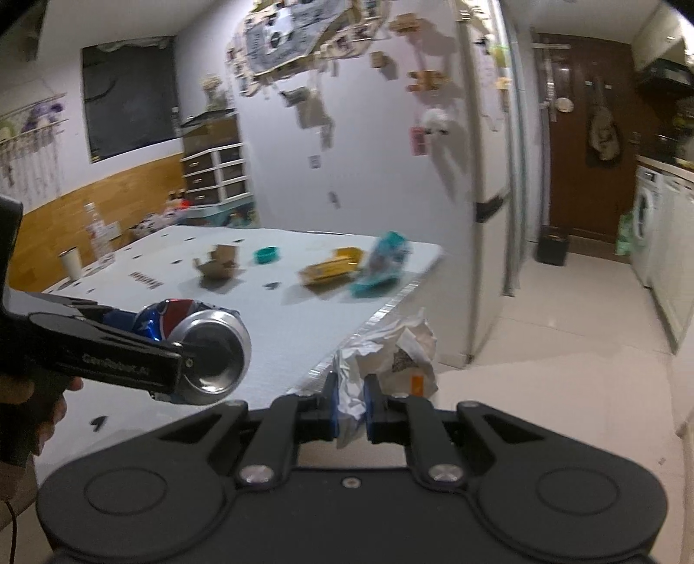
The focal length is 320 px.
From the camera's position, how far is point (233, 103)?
1.384 metres

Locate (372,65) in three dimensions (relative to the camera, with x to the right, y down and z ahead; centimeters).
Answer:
(6.3, -84.2, 93.1)

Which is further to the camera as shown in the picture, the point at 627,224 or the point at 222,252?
the point at 627,224

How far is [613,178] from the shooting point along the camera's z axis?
6.580ft

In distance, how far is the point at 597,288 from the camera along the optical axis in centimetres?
175.2

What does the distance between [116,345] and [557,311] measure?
195.6cm

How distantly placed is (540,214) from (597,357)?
166.7 cm

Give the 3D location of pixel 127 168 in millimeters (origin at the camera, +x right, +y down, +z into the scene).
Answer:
(-1330, -774, 1425)

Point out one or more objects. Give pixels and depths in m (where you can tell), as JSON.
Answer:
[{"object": "white cup", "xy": [72, 262]}, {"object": "crumpled white paper wrapper", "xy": [390, 347], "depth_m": 0.142}]

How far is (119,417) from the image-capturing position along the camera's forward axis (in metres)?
0.270

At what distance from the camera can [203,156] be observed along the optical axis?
4.518 ft

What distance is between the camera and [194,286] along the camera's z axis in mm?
570

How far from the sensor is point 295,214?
4.930ft

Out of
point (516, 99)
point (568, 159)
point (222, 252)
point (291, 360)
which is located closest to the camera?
point (291, 360)

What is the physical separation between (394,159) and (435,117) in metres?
0.246

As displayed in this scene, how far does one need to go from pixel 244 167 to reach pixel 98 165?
35.60 inches

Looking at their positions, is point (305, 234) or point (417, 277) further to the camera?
point (305, 234)

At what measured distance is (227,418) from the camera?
3.13 inches
